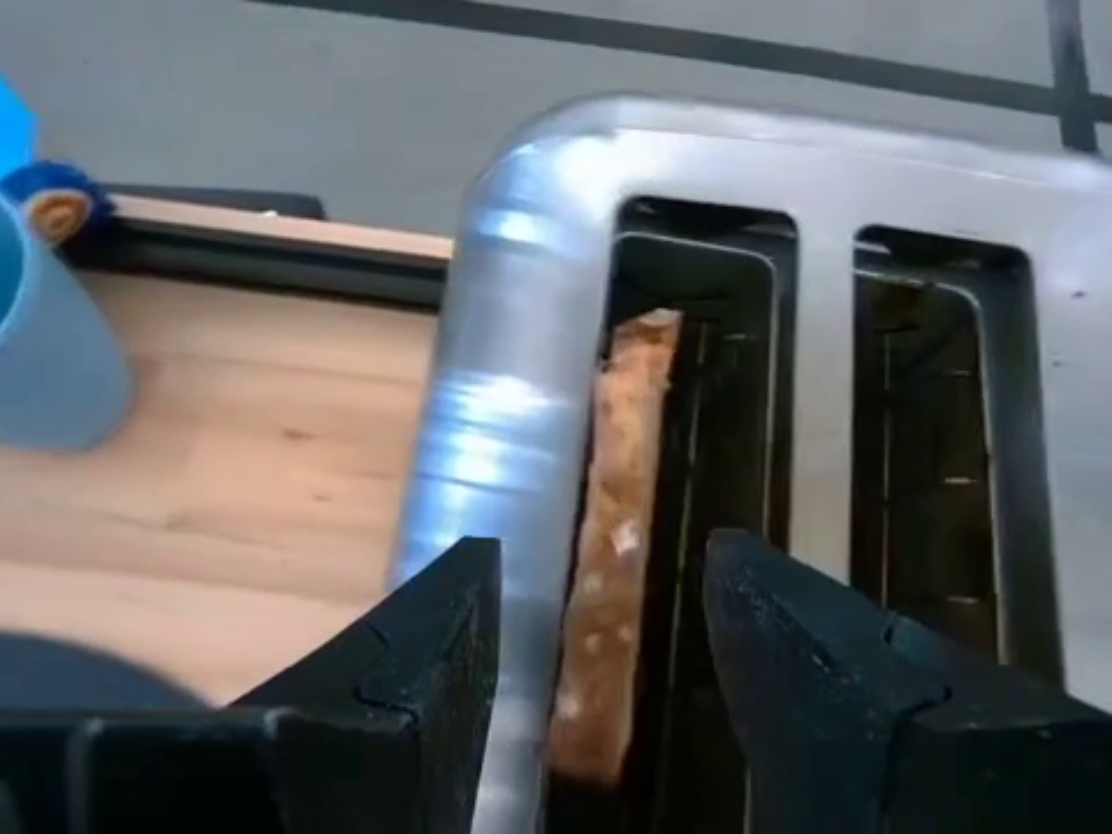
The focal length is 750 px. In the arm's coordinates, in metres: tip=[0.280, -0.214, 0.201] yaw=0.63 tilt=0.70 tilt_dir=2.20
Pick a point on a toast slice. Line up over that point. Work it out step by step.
Toast slice: at (619, 557)
Going straight down, the gripper lands at: (602, 571)
Offset right in the image: about 0.003 m
Offset up in the image: about 0.001 m
Image right, in the arm's axes = (cos(yaw), sin(yaw)) = (cos(0.63), sin(0.63)) = (0.808, 0.589)
Image up, in the arm's axes = (-sin(yaw), cos(yaw)) = (-0.589, 0.808)
Move = offset right * image right + offset up * image up = 0.003 * (0.808, 0.589) + 0.001 * (-0.589, 0.808) = (0.002, 0.003) m
New position = tip + move = (0.280, -0.214) + (0.002, 0.003) = (0.282, -0.211) m
Length of the move = sqrt(0.002^2 + 0.003^2) = 0.004 m
Lined up before moving (within 0.02 m)? 0.004 < 0.02, so yes
